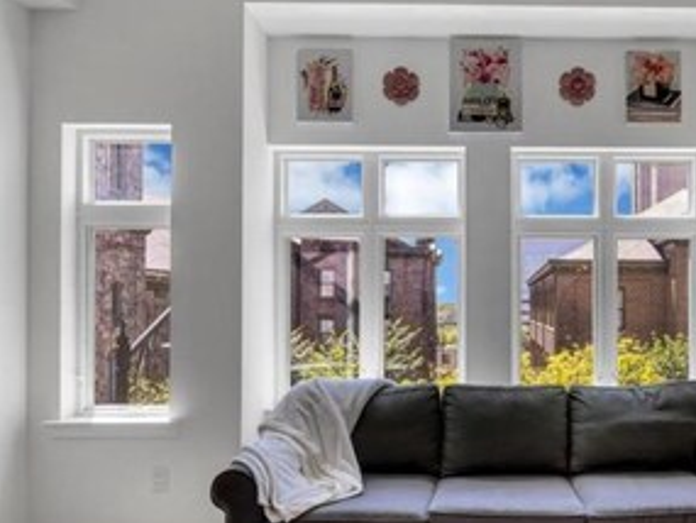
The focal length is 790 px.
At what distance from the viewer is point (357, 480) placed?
3.56 meters

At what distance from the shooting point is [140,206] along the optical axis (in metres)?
4.53

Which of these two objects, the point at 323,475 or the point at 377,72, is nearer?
the point at 323,475

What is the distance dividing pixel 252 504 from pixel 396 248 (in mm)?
1741

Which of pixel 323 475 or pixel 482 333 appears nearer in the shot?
pixel 323 475

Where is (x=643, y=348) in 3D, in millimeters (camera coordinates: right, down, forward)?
(1657, 490, 4245)

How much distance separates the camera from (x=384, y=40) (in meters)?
4.45

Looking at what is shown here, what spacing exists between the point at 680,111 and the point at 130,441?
340 centimetres

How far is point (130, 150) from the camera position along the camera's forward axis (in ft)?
15.1

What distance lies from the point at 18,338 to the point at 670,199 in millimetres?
3511

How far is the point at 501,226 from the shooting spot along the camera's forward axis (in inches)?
169

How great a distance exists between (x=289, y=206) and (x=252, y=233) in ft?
1.25

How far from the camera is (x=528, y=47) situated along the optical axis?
14.1 ft

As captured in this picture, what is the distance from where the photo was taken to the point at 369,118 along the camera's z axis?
4.45 m

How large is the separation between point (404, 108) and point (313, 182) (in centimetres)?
67

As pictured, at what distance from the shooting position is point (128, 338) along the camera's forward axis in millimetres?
4555

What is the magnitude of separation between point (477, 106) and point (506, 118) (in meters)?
0.17

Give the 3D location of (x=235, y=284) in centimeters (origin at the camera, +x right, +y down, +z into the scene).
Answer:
(-54, 12, 422)

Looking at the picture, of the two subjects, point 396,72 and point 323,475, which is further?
point 396,72

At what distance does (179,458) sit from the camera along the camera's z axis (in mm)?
4270

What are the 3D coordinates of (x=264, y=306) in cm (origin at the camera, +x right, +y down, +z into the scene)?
(-42, 25, 451)
